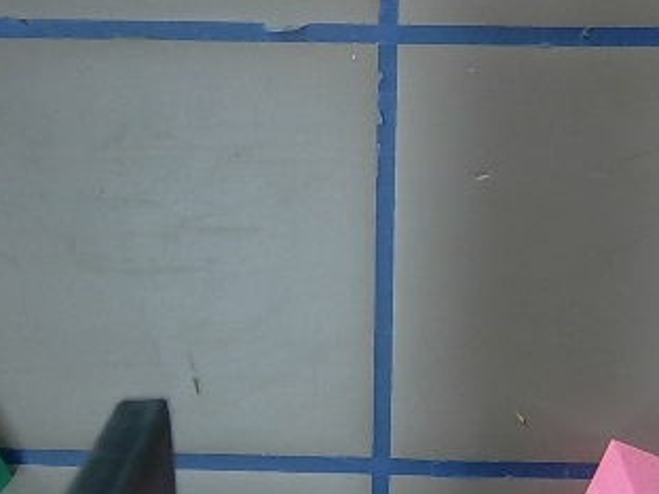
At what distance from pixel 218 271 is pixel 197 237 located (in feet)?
0.070

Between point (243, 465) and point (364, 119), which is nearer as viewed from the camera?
point (364, 119)

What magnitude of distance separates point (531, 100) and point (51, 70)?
0.248 metres

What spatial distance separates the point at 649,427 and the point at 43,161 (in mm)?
355

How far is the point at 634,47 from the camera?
0.486 metres

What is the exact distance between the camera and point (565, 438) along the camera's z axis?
543 millimetres

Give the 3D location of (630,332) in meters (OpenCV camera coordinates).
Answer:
(0.161, 0.046, 0.524)

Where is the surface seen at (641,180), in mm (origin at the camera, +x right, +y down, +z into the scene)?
(162, -34, 503)

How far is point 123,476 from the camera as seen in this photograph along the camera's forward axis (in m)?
0.124

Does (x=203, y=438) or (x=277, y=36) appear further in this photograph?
(x=203, y=438)

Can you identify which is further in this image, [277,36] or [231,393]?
[231,393]

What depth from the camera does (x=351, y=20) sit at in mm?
496

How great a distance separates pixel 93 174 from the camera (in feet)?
1.739

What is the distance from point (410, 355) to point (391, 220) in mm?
76

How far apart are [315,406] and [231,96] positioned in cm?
17.6

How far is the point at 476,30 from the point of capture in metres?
0.491

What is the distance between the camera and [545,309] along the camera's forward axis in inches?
20.67

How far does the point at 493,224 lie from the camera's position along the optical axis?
516 mm

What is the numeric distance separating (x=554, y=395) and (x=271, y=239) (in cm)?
17.5

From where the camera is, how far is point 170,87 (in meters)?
0.514

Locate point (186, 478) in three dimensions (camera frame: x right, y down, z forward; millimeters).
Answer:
(-79, 129, 571)
